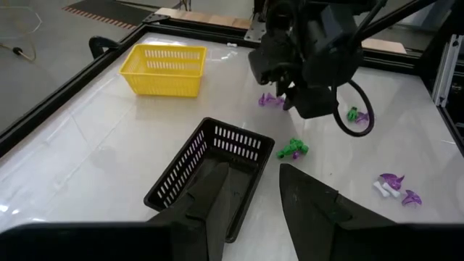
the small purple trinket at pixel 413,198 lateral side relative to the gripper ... right
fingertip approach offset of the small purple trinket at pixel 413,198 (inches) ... 7.3
